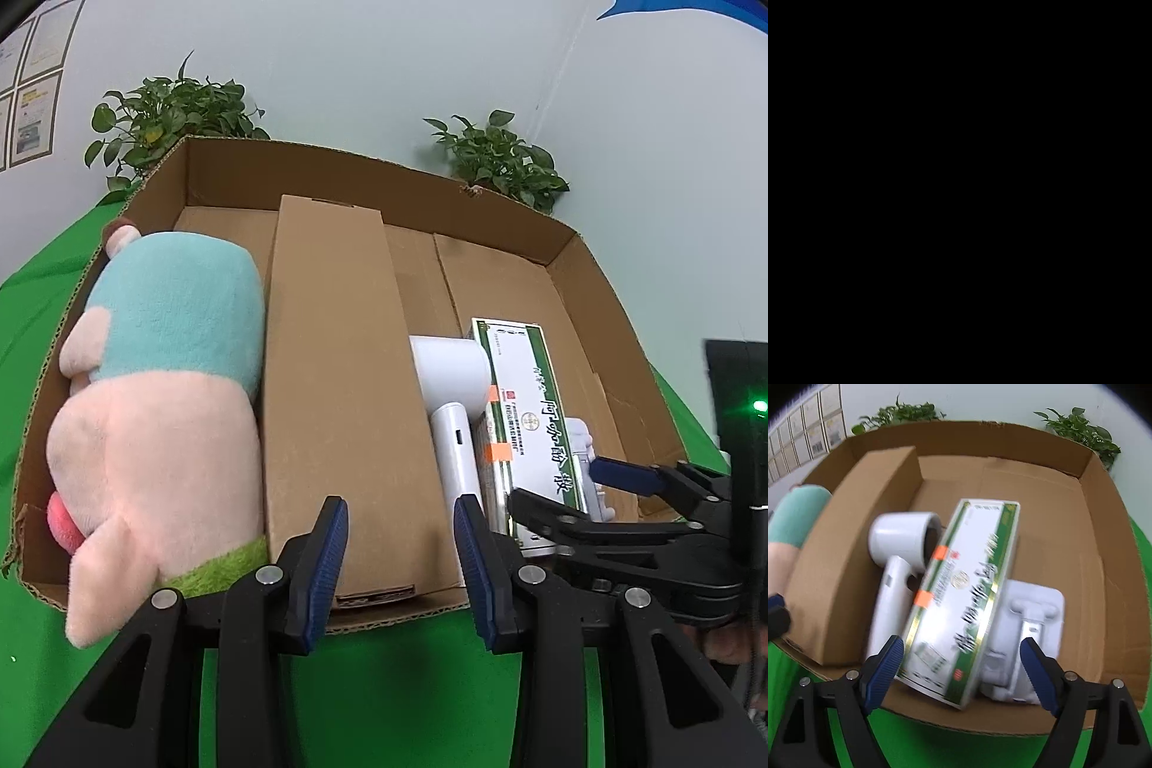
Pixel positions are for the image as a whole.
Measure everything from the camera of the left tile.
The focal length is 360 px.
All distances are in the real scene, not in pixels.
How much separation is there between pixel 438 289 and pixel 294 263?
0.550 feet

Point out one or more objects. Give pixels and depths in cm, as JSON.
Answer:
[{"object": "white hair dryer", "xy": [451, 384], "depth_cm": 21.1}, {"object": "long brown carton", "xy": [336, 379], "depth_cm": 16.9}, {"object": "open cardboard box", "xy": [596, 307], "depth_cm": 35.1}]

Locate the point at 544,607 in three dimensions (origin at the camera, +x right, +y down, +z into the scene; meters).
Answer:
(0.032, 0.045, 0.058)

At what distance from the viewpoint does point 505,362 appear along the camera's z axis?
0.831 feet

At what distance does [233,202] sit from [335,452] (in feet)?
0.942

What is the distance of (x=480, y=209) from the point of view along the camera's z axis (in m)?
0.350

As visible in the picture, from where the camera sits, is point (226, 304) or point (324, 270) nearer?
point (226, 304)

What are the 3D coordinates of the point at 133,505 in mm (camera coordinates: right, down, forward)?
(-85, 39, 95)

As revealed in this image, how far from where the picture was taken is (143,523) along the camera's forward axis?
0.312 ft

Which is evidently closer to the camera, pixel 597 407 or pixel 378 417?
pixel 378 417

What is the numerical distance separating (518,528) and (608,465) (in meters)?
0.082

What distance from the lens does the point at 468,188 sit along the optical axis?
1.073 feet

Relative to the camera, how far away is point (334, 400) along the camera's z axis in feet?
0.535

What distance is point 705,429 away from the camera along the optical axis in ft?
1.608

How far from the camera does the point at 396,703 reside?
13.5 centimetres

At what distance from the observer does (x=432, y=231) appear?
14.65 inches

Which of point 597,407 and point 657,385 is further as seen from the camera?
point 597,407

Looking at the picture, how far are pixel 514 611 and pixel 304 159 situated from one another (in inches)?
13.84
